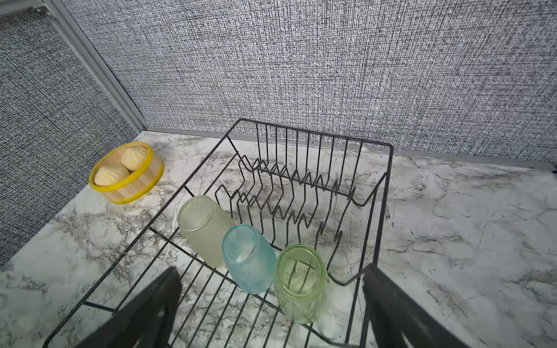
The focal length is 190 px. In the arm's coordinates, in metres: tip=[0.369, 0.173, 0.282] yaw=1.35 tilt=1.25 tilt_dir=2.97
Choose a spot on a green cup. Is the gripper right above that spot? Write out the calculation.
Green cup: at (302, 277)
Spot straight below the gripper: (299, 341)
Error right in the image ≈ 0.015 m
Error up in the image ≈ 0.045 m
Image right, in the arm's axes = (cos(yaw), sin(yaw)) = (cos(1.35), sin(1.35)) = (0.219, 0.976)
Image up, in the arm's axes = (-sin(yaw), cos(yaw)) = (-0.976, 0.219)
Move = error right × image right + error up × image up = 0.015 × (0.219, 0.976) + 0.045 × (-0.976, 0.219) = (-0.041, 0.024) m
Goal = tip + move = (0.369, 0.173) + (-0.041, 0.024) = (0.328, 0.197) m
Distance to move = √((-0.041)² + 0.024²) = 0.048 m
Lined up (within 0.02 m)? 0.048 ≥ 0.02, so no
